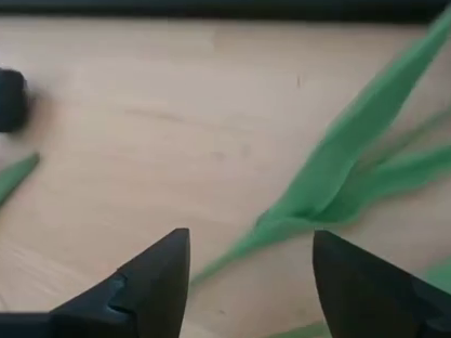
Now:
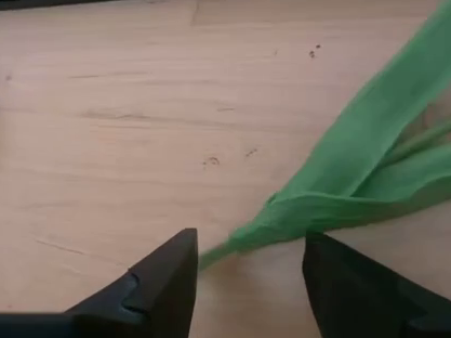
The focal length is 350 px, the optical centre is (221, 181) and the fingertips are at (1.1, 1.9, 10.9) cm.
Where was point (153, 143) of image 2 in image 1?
[176, 138]
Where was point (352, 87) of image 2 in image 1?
[326, 112]
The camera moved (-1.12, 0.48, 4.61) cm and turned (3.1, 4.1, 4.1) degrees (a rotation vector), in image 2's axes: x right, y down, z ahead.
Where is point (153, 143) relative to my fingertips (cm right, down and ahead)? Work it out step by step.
In image 1: (176, 138)
Lens distortion: small
With the camera's turn undone = (176, 138) rotated by (-3.1, -4.1, -4.1) degrees = (148, 161)
Parallax in y = 161 - 143 = 18 px
Pixels from centre = 161 - 181 = -20 px
Depth = (focal length * move down - pixels from centre * move ahead) / parallax = (350 * 0.48 - (-20) * 4.61) / 18 = (168 - (-92.2)) / 18 = 260.2 / 18 = 14.5 cm
Right of the camera = (x - centre x) * depth / focal length = (153 - 221) * 14.5 / 350 = -2.8 cm
Down from the camera = (y - centre y) * depth / focal length = (143 - 181) * 14.5 / 350 = -1.6 cm
From the fingertips = (right, down, depth) - fingertips = (-2.8, -1.6, 14.5) - (1.1, 1.9, 10.9) = (-3.9, -3.5, 3.6) cm
Between the fingers? no
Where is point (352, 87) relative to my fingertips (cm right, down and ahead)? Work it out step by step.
In image 1: (326, 112)
Lens distortion: small
With the camera's turn undone = (326, 112) rotated by (-3.1, -4.1, -4.1) degrees = (294, 126)
Parallax in x = 294 - 352 = -58 px
Pixels from centre = 294 - 221 = 73 px
Depth = (focal length * move right - pixels from centre * move ahead) / parallax = (350 * (-1.12) - 73 * 4.61) / (-58) = (-392 - 336.53) / (-58) = -728.53 / (-58) = 12.6 cm
Right of the camera = (x - centre x) * depth / focal length = (352 - 221) * 12.6 / 350 = 4.7 cm
Down from the camera = (y - centre y) * depth / focal length = (87 - 181) * 12.6 / 350 = -3.4 cm
From the fingertips = (right, down, depth) - fingertips = (4.7, -3.4, 12.6) - (1.1, 1.9, 10.9) = (3.6, -5.3, 1.7) cm
Between the fingers? no
